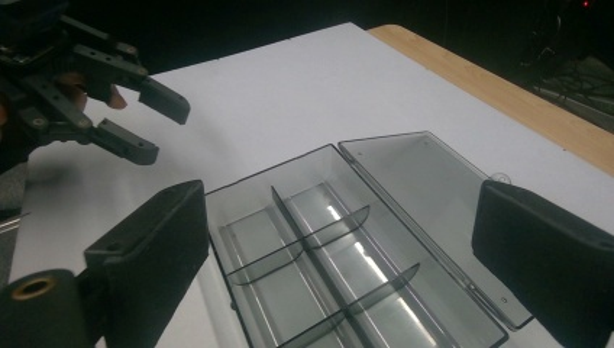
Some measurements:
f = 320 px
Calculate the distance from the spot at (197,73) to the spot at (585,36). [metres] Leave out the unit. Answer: 2.035
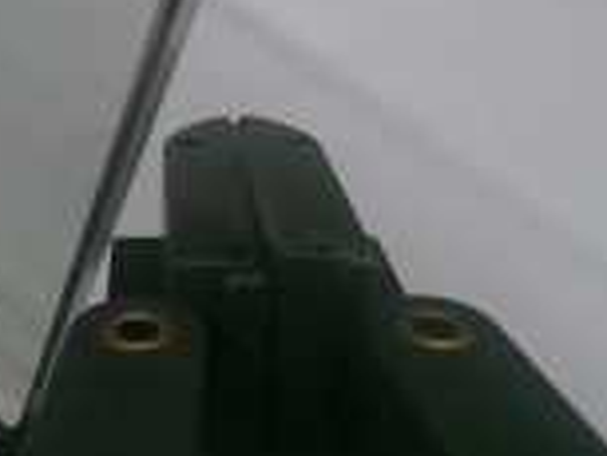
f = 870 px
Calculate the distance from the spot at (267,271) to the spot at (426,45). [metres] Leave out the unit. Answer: 0.159
